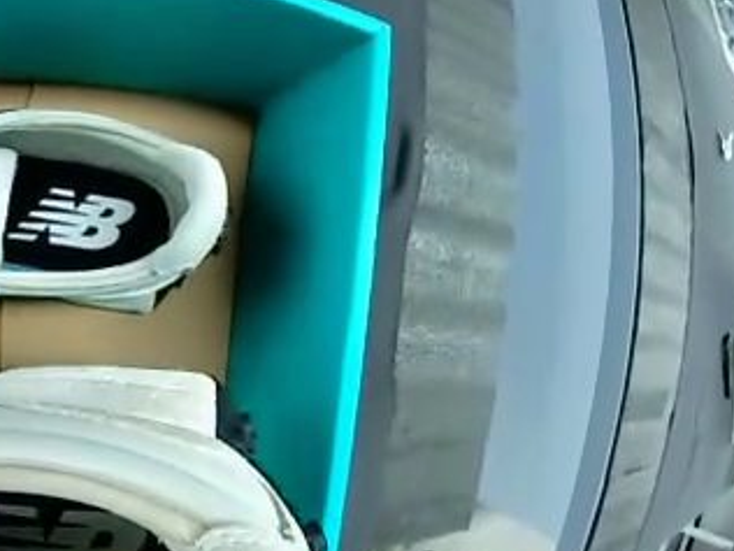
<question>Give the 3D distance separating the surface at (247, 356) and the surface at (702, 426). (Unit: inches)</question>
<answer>41.5</answer>
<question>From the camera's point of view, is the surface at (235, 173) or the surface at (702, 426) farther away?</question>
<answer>surface at (702, 426)</answer>
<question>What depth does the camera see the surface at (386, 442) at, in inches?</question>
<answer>14.8</answer>
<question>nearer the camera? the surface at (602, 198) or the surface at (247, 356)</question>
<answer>surface at (247, 356)</answer>
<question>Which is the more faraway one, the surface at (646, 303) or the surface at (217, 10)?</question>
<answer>surface at (646, 303)</answer>
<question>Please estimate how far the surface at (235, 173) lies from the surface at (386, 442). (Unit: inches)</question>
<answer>9.2</answer>
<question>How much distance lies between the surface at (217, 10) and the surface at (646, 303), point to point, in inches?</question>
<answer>26.8</answer>
